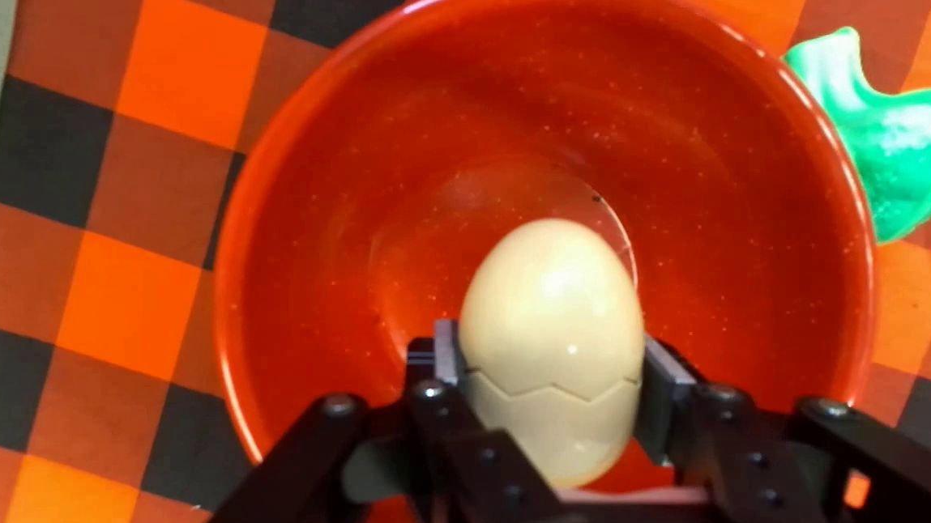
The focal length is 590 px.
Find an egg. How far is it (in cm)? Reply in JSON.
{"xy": [553, 307], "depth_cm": 13.0}
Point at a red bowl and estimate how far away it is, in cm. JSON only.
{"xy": [754, 227], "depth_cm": 16.3}
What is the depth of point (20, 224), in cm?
19.3
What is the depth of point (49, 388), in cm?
20.0
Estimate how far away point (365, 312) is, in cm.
19.2
